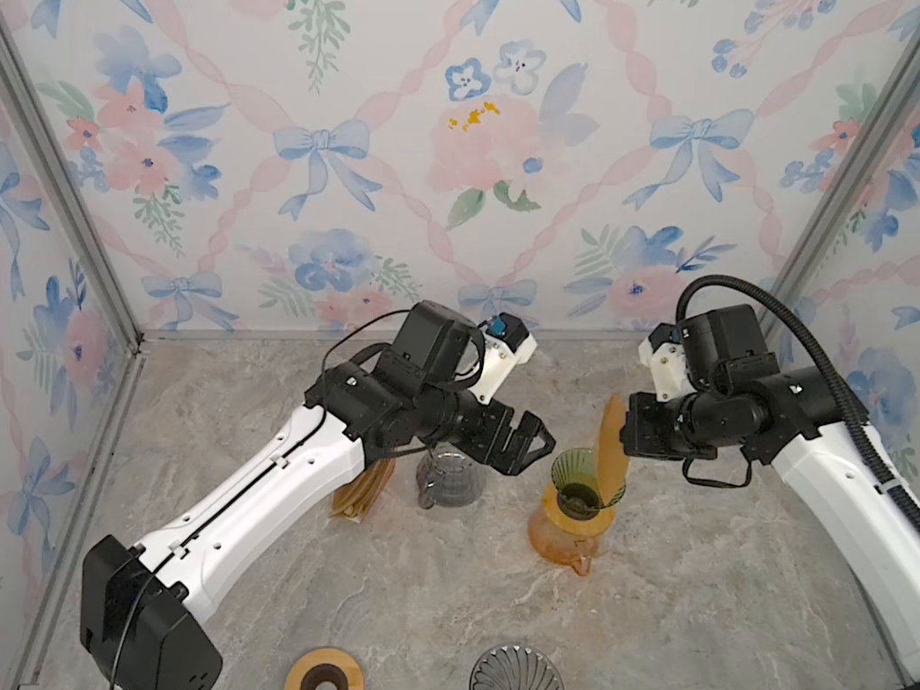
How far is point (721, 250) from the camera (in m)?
1.14
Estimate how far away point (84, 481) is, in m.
1.09
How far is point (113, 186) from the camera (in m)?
1.04
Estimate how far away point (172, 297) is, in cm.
122.5
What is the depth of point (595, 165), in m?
1.03
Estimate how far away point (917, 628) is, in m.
0.44
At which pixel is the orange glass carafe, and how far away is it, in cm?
(564, 540), 88.2 cm
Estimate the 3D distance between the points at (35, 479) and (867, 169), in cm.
132.3
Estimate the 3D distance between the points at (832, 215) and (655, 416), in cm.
62.8
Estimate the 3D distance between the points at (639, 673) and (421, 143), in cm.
81.4
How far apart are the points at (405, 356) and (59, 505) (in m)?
0.74
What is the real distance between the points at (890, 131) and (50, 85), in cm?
119.0
